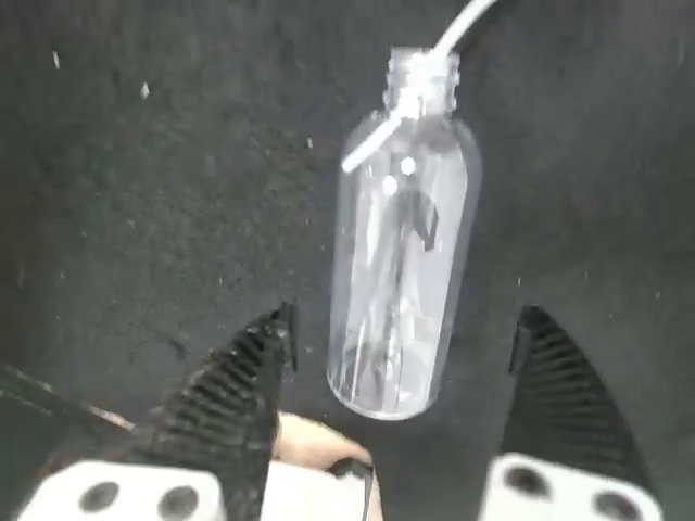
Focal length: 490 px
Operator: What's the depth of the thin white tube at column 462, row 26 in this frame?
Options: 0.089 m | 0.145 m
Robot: 0.145 m
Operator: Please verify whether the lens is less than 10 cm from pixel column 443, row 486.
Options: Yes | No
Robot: No
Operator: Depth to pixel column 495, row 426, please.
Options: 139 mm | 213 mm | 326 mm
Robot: 213 mm
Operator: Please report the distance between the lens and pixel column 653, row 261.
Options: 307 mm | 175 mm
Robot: 175 mm
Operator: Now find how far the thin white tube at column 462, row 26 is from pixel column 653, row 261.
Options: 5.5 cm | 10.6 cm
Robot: 10.6 cm
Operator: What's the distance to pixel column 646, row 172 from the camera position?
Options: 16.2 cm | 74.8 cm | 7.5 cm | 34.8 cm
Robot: 16.2 cm
